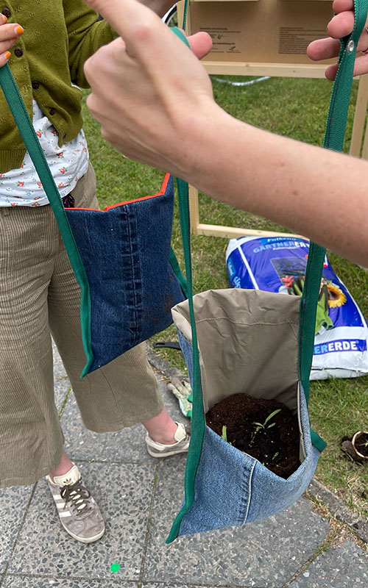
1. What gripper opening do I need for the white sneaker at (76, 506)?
0.3 feet
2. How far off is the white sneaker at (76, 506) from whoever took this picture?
7.2 feet
